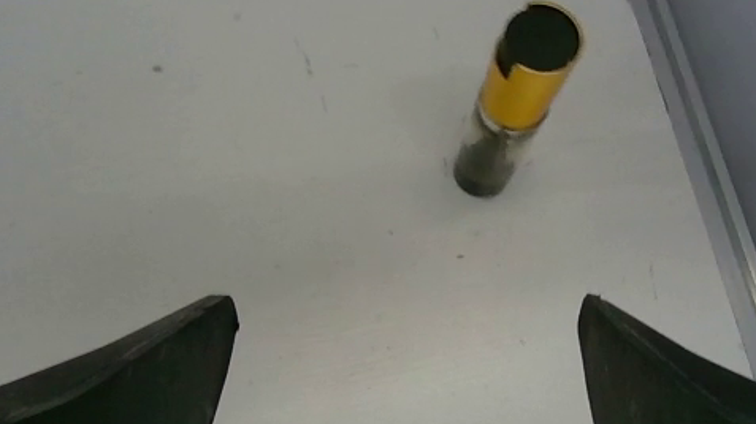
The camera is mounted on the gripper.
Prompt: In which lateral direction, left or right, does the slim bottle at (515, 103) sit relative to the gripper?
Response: Right.

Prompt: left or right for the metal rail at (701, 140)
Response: Right.

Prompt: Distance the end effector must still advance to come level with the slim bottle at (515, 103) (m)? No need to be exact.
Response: Approximately 0.18 m.

